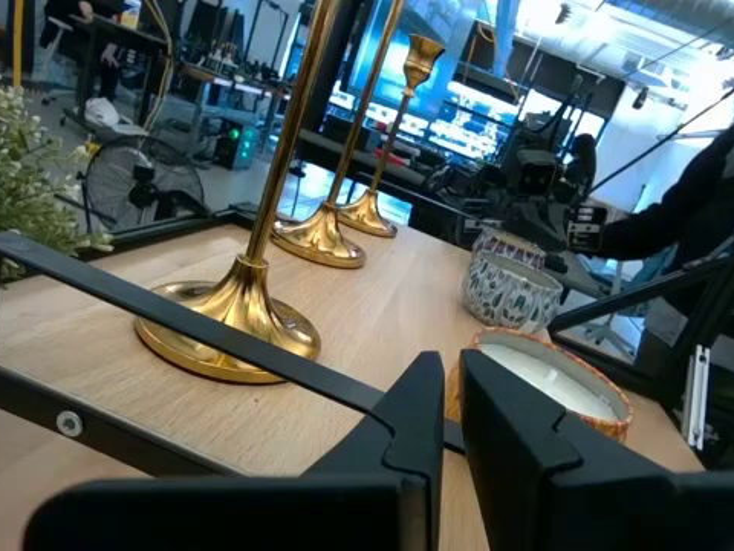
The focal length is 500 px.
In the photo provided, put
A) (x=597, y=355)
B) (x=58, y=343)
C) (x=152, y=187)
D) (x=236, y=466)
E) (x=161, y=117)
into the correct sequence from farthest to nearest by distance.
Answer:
(x=161, y=117)
(x=152, y=187)
(x=597, y=355)
(x=58, y=343)
(x=236, y=466)

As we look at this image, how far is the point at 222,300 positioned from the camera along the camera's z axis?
0.179 metres

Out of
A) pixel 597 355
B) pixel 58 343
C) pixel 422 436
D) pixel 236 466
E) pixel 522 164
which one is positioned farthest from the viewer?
pixel 597 355

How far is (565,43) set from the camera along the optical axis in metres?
3.898

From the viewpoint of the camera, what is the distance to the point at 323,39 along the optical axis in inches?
6.46

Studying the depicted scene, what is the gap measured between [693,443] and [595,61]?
4.040m

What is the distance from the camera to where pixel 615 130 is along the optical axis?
3.891 metres

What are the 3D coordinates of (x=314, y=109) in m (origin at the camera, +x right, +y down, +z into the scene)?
(-0.121, -0.389, 1.174)

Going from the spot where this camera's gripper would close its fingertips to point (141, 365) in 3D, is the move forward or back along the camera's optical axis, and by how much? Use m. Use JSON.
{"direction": "forward", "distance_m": 0.052}

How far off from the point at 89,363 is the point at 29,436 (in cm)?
20.2

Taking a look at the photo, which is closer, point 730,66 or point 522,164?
point 522,164

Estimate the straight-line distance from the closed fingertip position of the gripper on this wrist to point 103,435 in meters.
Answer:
0.094

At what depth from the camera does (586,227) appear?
0.605 metres

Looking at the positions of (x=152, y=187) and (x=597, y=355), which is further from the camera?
(x=152, y=187)

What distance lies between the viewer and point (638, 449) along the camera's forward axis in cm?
54.1

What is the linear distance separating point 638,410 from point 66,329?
2.287ft

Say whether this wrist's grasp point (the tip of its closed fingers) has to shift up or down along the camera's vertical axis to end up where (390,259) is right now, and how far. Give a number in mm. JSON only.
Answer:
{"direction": "up", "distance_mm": 32}

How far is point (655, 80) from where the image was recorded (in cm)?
375.3

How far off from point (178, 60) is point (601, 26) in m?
3.510

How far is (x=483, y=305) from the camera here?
30.2cm

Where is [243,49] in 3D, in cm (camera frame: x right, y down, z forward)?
(-103.5, -191.5, 427.8)

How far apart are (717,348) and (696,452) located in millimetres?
194

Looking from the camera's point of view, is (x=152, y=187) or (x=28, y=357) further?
(x=152, y=187)

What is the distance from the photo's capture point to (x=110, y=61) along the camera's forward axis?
4.548 m

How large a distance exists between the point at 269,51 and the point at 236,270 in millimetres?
4630

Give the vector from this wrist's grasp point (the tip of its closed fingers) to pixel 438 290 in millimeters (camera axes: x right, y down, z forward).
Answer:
(31, -10, 226)

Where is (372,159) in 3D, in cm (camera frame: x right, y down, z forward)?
(1.5, -26.6, 114.6)
